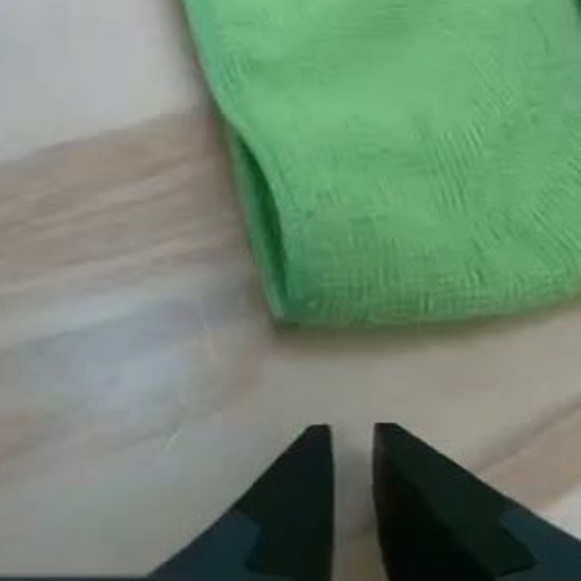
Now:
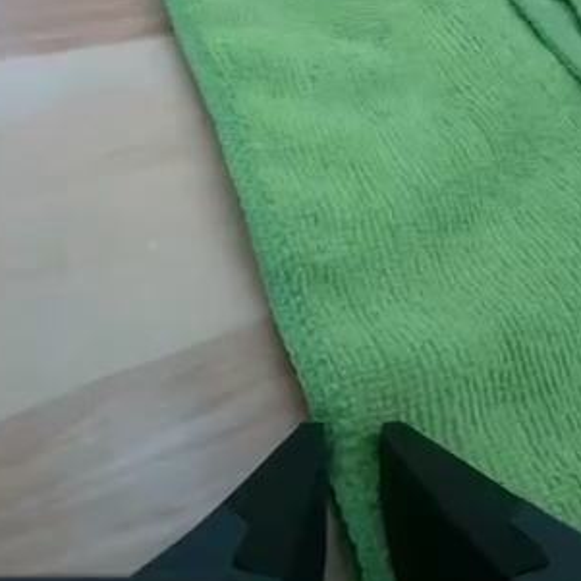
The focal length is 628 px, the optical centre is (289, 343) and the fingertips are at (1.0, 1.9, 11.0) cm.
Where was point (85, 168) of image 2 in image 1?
out of view
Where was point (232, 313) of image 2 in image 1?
[171, 100]
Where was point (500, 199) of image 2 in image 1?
[428, 12]
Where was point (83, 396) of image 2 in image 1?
[39, 159]
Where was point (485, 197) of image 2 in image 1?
[413, 10]
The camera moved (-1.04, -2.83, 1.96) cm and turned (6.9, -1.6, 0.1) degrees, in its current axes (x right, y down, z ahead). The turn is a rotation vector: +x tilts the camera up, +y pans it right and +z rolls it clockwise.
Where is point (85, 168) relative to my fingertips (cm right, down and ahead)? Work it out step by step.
Same point in image 1: out of view, so can't triangulate
Depth ≈ 12.3 cm
Right of the camera = (x − centre x) × depth / focal length = (85 − 289) × 12.3 / 628 = -4.0 cm
Down from the camera = (y − centre y) × depth / focal length = (168 − 343) × 12.3 / 628 = -3.4 cm
From the fingertips = (right, down, depth) − fingertips = (-4.0, -3.4, 12.3) − (1.0, 1.9, 11.0) = (-5.0, -5.3, 1.3) cm
If I closed now, would that point be between the fingertips? no
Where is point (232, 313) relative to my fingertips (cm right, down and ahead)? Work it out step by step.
Same point in image 1: (171, 100)
Lens distortion: small
With the camera's turn undone = (171, 100) rotated by (-6.9, 1.6, -0.1) degrees = (193, 185)
Shift in y = 185 − 313 = -128 px
Pixels from centre = 185 − 343 = -158 px
Depth = (focal length × move down − pixels from centre × move ahead) / shift = (628 × (-2.83) − (-158) × 1.96) / (-128) = (-1777.24 − (-309.68)) / (-128) = -1467.56 / (-128) = 11.5 cm
Right of the camera = (x − centre x) × depth / focal length = (232 − 289) × 11.5 / 628 = -1.0 cm
Down from the camera = (y − centre y) × depth / focal length = (313 − 343) × 11.5 / 628 = -0.5 cm
From the fingertips = (right, down, depth) − fingertips = (-1.0, -0.5, 11.5) − (1.0, 1.9, 11.0) = (-2.0, -2.4, 0.5) cm
If I closed now, would that point be between the fingertips? no
